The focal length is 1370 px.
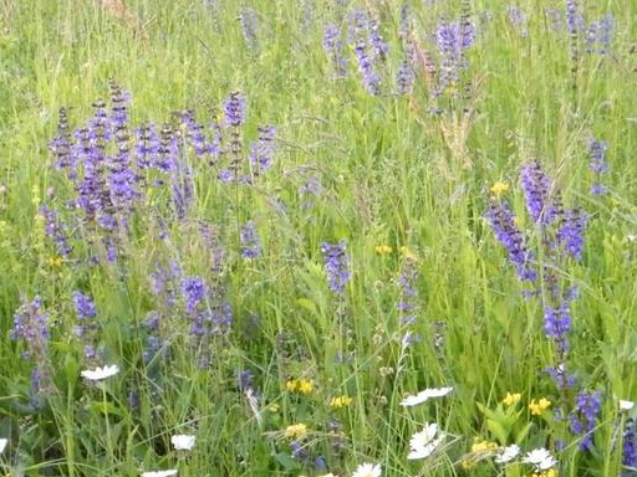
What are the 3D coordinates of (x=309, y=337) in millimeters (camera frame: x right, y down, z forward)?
(-20, 210, 2900)

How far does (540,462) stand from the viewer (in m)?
2.32

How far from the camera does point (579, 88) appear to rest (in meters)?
3.82

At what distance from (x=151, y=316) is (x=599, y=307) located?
960 mm

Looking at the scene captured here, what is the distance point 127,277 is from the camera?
3.12 metres

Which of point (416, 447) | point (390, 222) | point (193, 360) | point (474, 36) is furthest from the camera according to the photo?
point (474, 36)

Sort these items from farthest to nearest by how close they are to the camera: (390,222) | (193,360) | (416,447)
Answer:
(390,222) > (193,360) > (416,447)

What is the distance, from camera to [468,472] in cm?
246

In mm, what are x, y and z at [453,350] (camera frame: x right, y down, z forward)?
(274, 229, 2766)

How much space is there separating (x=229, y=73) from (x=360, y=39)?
0.55 m

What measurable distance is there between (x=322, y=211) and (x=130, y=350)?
2.31ft

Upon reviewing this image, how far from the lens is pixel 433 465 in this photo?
220cm

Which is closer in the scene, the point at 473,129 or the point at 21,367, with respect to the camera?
the point at 21,367

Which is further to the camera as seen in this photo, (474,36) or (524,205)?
(474,36)

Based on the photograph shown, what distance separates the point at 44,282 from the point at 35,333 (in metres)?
0.50

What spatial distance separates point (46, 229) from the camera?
3.40 m

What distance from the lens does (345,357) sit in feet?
9.15

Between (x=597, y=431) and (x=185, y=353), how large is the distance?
86 cm

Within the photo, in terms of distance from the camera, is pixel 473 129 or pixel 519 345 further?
pixel 473 129

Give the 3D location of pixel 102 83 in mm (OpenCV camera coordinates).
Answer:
(-722, -518, 4630)

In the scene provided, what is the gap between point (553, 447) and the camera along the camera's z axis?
2471 mm

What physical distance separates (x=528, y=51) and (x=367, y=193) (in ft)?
4.28

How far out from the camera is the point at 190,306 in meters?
2.80
